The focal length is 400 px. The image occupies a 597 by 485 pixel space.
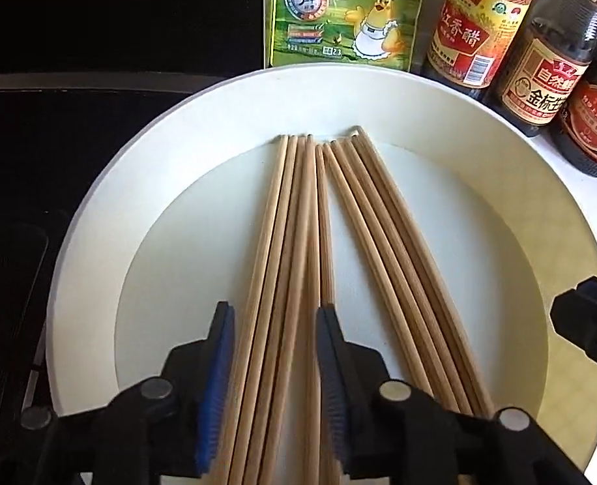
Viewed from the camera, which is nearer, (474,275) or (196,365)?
(196,365)

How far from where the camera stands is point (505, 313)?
223 mm

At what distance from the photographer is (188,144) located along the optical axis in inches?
8.68

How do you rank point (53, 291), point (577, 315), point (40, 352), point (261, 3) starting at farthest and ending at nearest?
point (261, 3), point (40, 352), point (53, 291), point (577, 315)

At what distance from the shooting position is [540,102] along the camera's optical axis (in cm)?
27.8

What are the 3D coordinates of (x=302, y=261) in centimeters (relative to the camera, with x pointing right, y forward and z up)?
(0.2, 22.4, -1.0)

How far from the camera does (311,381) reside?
195 millimetres

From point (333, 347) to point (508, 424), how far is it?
4.9cm

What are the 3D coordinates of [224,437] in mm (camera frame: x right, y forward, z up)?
(-35, 178, -97)

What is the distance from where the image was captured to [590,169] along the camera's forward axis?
11.92 inches

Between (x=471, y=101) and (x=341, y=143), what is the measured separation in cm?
9.2

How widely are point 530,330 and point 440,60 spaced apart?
21.7 cm

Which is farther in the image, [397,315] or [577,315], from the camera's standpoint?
[397,315]

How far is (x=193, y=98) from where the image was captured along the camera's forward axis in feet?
0.662

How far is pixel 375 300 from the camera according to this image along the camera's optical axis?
22.0cm

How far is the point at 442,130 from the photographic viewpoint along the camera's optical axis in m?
0.244

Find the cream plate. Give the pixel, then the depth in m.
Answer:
(563,234), 0.206 m

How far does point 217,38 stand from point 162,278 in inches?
7.32
